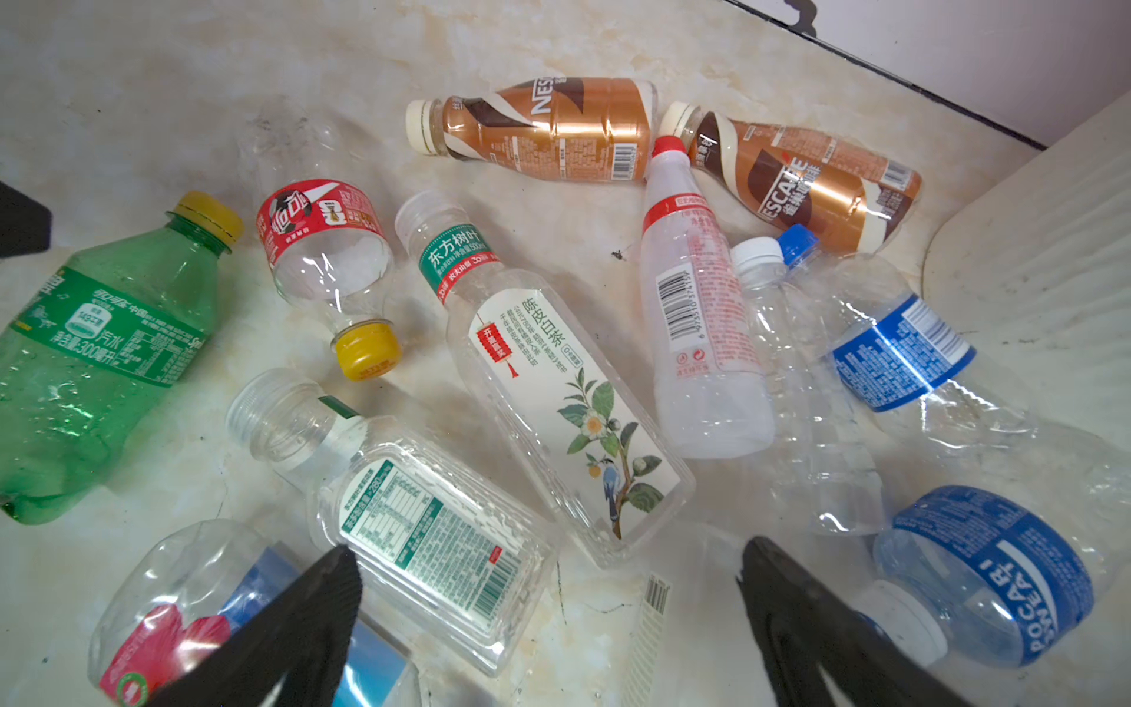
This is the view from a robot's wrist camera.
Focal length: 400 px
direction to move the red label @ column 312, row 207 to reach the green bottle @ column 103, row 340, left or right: left
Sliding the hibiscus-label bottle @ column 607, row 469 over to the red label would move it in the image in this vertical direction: up.
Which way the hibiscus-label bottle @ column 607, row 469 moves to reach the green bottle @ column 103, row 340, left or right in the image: left.
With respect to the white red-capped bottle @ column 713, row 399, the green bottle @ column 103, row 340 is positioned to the left in the frame.
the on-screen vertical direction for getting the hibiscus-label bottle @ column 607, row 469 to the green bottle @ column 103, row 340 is up
